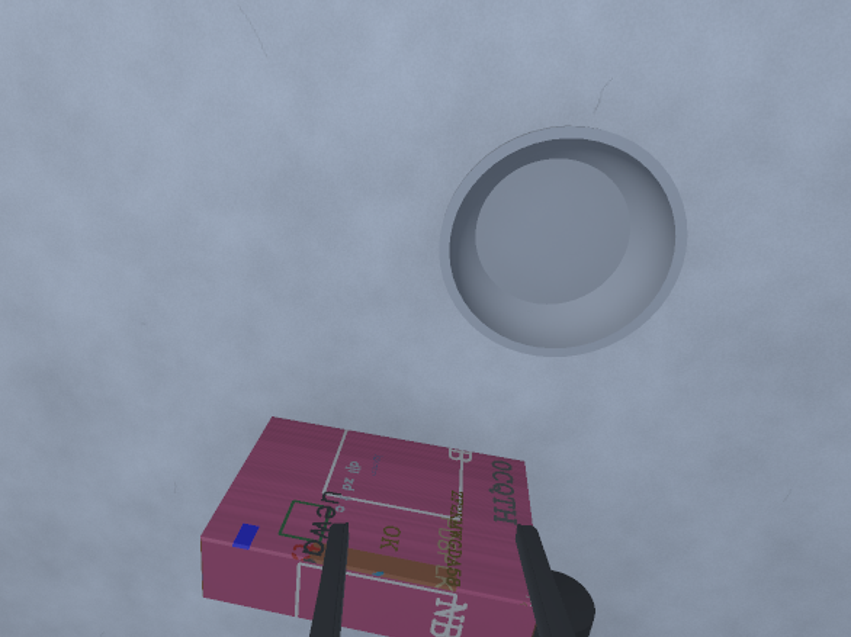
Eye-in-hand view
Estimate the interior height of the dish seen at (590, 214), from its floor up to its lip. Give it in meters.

0.02

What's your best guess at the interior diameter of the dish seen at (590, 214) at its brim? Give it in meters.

0.07

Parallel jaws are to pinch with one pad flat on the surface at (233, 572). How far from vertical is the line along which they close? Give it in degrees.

0

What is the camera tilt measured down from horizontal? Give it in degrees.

66

